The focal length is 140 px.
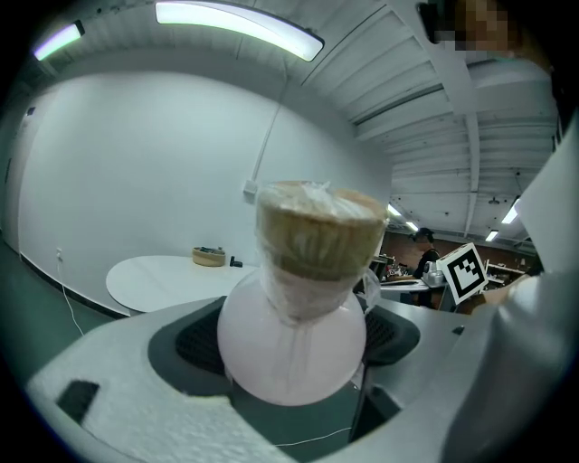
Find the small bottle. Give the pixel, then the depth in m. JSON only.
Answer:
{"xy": [291, 341], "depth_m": 0.057}

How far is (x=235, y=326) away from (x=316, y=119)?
1629 mm

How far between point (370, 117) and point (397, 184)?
1.687m

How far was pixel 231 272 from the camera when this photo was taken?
0.809m

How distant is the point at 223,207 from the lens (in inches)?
35.65

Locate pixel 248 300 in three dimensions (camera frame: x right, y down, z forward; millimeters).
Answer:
(-23, 39, 71)

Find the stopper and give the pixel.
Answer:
(317, 234)

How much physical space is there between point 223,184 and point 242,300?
99.3 centimetres

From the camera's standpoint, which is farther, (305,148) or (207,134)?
(305,148)

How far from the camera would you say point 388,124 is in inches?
40.86

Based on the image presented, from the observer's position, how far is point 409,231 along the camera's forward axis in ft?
12.749

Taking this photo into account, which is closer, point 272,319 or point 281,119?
point 272,319

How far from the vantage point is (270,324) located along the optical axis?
0.061 m

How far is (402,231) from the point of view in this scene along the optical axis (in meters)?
4.022

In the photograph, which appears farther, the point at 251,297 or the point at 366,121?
the point at 366,121

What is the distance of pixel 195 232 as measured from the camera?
0.837 metres

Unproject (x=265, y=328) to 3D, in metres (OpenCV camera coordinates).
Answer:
(-0.012, 0.049, 0.060)

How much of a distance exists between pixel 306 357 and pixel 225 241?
100.1cm

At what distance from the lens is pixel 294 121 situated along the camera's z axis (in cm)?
105.1
